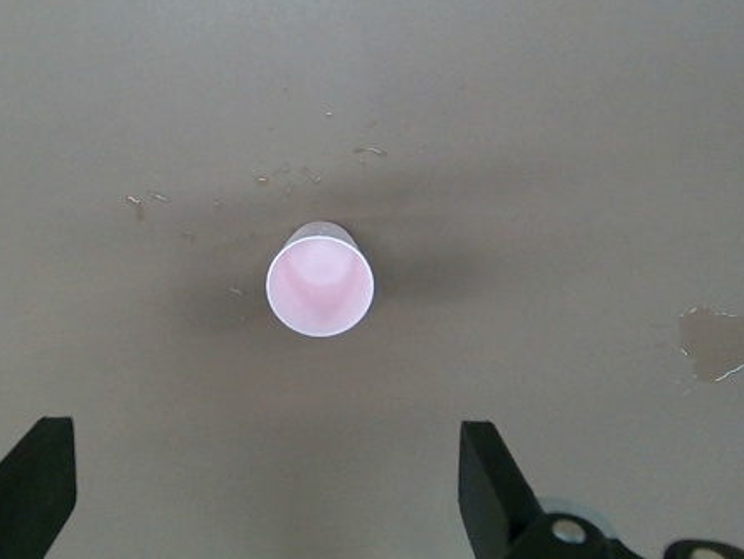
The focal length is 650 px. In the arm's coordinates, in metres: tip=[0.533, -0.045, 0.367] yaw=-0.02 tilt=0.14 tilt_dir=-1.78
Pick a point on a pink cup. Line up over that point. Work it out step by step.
Pink cup: at (318, 283)
Where the gripper would land: (310, 161)
Offset right in the picture: about 0.005 m
Offset up in the picture: about -0.102 m
Picture right, in the arm's axes = (cos(yaw), sin(yaw)) = (cos(-0.02), sin(-0.02)) = (1.000, -0.020)
Picture up, in the arm's axes = (-sin(yaw), cos(yaw)) = (0.020, 1.000)
Move = offset right * picture right + offset up * picture up = 0.005 * (1.000, -0.020) + (-0.102) * (0.020, 1.000) = (0.003, -0.102) m
Goal = tip + move = (0.533, -0.045) + (0.003, -0.102) = (0.536, -0.147) m
Distance to move = sqrt(0.003^2 + (-0.102)^2) = 0.102 m
Lined up already (within 0.02 m)? 0.102 >= 0.02, so no
